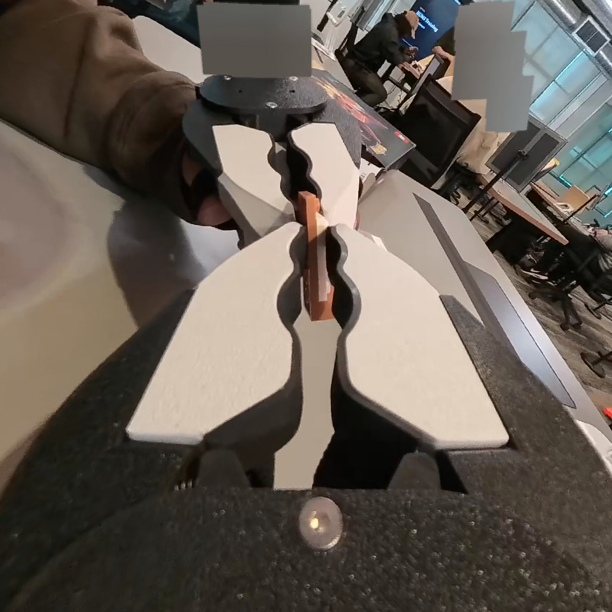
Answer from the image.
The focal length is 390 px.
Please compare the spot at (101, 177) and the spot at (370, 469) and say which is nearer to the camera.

spot at (370, 469)

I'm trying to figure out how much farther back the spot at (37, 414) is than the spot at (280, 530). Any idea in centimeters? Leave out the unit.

13.2

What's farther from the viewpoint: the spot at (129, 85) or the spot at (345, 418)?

spot at (129, 85)

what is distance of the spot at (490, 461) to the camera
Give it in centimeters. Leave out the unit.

6.5

